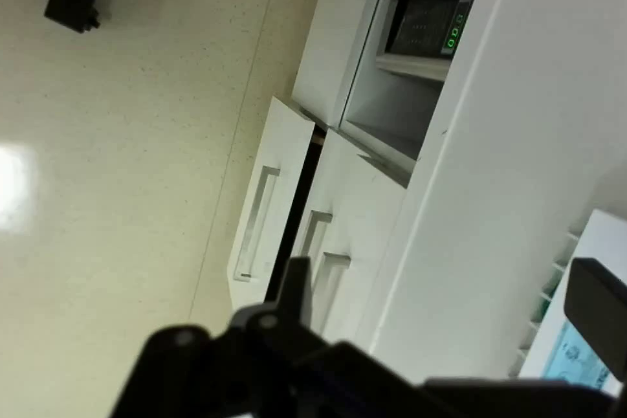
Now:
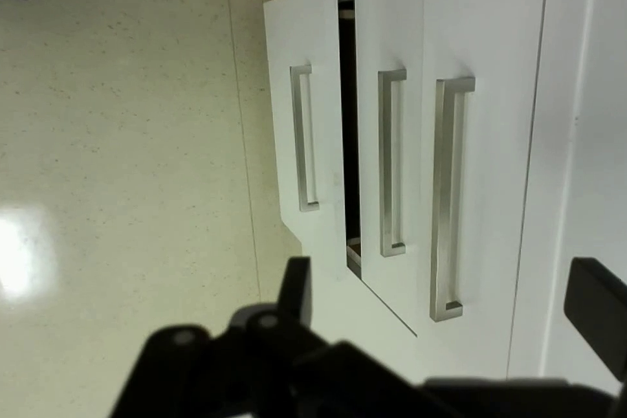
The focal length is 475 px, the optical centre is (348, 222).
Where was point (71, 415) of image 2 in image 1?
out of view
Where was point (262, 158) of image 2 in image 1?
[232, 211]
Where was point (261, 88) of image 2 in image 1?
[251, 155]
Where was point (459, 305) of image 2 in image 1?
hidden
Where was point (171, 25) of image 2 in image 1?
[193, 84]
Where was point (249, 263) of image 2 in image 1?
[188, 296]
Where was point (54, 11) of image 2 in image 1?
[101, 44]
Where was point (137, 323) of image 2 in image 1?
[69, 316]
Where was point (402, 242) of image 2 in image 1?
hidden
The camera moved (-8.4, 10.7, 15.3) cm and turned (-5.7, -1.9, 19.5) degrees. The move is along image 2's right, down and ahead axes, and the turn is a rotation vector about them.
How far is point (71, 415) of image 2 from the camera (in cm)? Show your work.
In image 1: out of view, so can't triangulate
Depth by eye ≈ 127.3 cm
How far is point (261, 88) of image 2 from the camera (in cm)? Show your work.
In image 1: (251, 155)
Lens distortion: small
With the camera's turn undone = (251, 155) rotated by (5.7, 1.9, -19.5) degrees = (241, 142)
Disparity in y = 142 - 88 = 54 px
Pixels from centre = 142 - 222 = -80 px
Depth = (focal length * move down - pixels from centre * move ahead) / disparity = (475 * 10.7 - (-80) * 15.3) / 54 = (5082.5 - (-1224)) / 54 = 6306.5 / 54 = 116.8 cm
